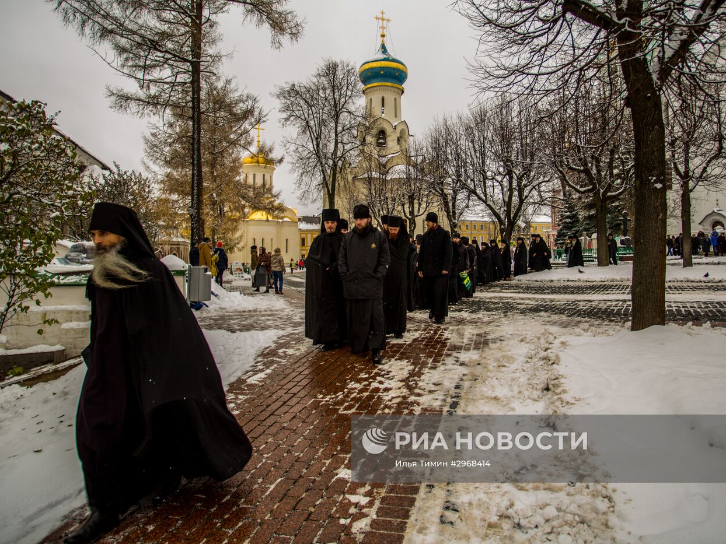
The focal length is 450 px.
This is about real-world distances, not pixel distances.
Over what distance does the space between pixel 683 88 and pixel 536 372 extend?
14.8ft

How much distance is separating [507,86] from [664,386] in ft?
15.8

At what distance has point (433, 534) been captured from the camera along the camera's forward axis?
2415 mm

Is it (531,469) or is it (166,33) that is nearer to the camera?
(531,469)

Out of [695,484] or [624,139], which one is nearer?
[695,484]

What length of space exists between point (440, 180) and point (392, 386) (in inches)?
917

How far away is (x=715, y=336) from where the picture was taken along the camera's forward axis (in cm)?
581

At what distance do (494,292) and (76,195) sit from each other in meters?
13.4

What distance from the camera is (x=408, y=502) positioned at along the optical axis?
2.76 meters

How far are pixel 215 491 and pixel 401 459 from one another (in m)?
1.31

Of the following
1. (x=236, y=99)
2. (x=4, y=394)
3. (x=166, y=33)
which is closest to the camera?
(x=4, y=394)

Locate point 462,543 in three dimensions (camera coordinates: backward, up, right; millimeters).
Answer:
(-2331, -1391, 507)

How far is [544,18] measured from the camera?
601 cm

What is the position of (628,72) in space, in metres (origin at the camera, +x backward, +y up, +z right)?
(-6.13, 2.66, 3.53)

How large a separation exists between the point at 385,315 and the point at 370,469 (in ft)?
15.0

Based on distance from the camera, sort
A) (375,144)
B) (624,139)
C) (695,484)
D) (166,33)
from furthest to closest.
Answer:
(375,144) → (624,139) → (166,33) → (695,484)

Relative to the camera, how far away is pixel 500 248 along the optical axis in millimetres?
22988

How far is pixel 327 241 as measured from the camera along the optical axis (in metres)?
7.09

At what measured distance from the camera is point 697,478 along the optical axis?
8.61ft

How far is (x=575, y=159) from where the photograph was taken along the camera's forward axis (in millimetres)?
19512

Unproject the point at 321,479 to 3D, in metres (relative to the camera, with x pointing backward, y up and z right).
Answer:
(-3.06, -1.41, -0.28)

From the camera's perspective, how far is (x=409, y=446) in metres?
3.54

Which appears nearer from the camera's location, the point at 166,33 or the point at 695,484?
the point at 695,484
